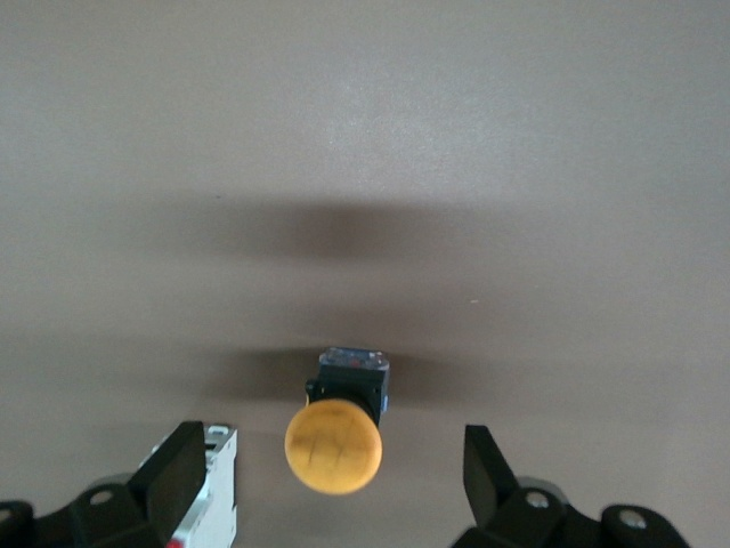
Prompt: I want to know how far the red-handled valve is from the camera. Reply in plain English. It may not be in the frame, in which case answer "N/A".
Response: N/A

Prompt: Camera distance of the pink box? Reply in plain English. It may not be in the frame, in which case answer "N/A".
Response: N/A

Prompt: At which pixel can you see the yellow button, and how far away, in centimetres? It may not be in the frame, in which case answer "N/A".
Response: column 333, row 444, 17.1 cm

